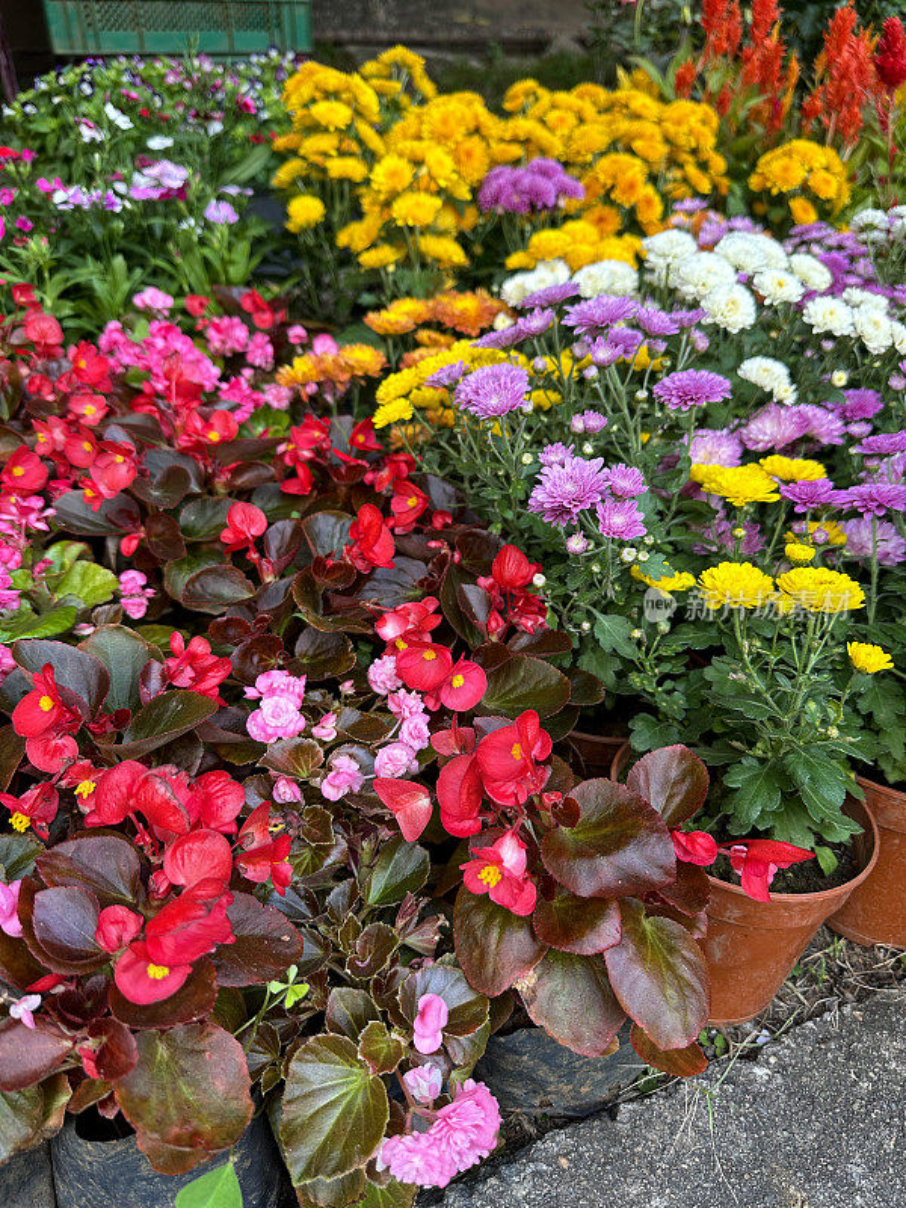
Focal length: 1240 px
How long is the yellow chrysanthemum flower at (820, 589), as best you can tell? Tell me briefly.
Tip to tip, the yellow chrysanthemum flower at (820, 589) measures about 1.8 inches.
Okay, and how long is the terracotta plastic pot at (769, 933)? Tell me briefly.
In real life, the terracotta plastic pot at (769, 933) is about 6.0 inches long.
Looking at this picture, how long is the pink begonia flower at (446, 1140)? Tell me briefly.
Along its longest axis, the pink begonia flower at (446, 1140) measures 2.4 inches.
